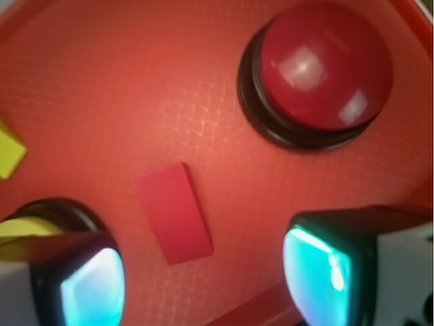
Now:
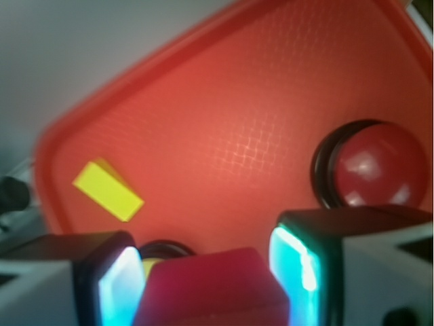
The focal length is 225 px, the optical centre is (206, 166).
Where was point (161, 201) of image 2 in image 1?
[49, 147]
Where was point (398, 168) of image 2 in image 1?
[349, 69]
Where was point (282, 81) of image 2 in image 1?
out of view
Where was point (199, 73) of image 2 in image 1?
out of view
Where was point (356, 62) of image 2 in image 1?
out of view
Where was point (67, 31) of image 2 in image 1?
out of view
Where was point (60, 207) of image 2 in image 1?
out of view
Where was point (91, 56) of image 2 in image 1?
out of view
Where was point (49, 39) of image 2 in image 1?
out of view
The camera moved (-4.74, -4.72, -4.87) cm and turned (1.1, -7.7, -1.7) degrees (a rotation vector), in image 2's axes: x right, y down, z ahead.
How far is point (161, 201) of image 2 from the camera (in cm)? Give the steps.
In image 1: (49, 147)
Lens distortion: too large to triangulate
Depth by eye ≈ 21.8 cm
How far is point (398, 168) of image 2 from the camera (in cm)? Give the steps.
In image 1: (349, 69)
Lens distortion: too large to triangulate
Depth by eye ≈ 14.9 cm
